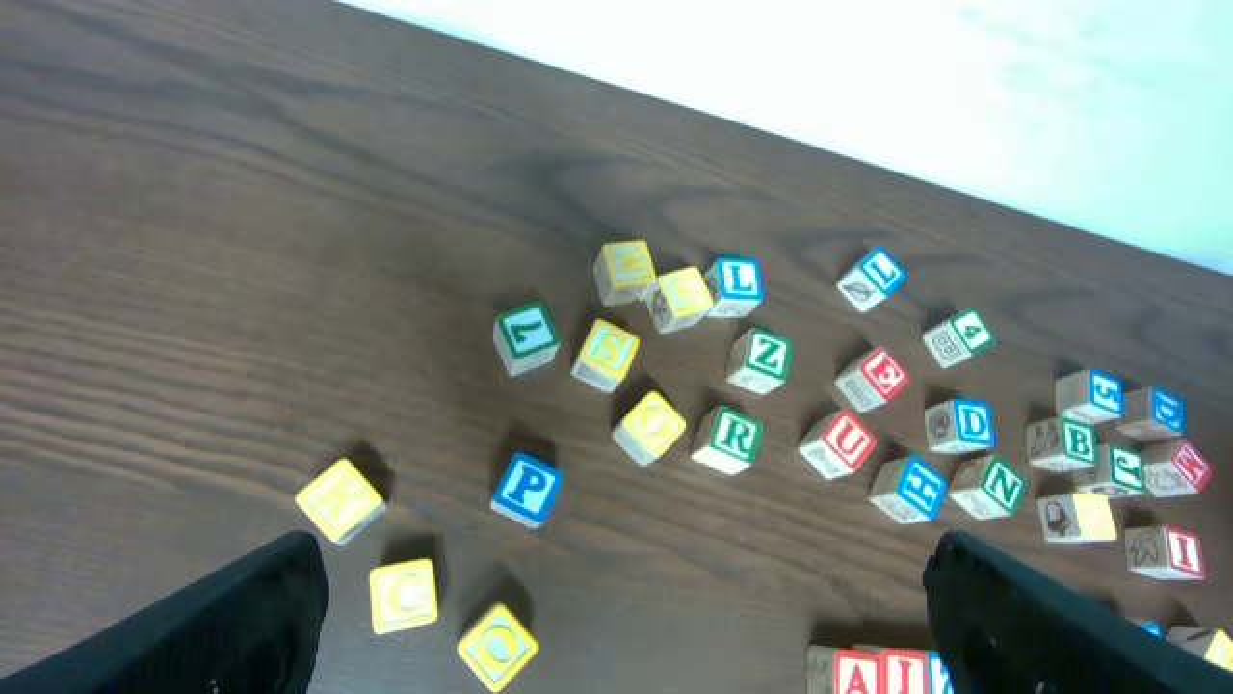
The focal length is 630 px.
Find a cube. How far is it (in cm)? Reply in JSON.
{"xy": [340, 502], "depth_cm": 31.3}
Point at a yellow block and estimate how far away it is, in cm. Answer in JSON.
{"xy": [399, 585], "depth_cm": 30.7}
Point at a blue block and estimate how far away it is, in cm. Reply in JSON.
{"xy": [532, 480], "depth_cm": 34.0}
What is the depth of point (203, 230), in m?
0.373
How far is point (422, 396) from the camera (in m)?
0.371
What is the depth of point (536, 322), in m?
0.372
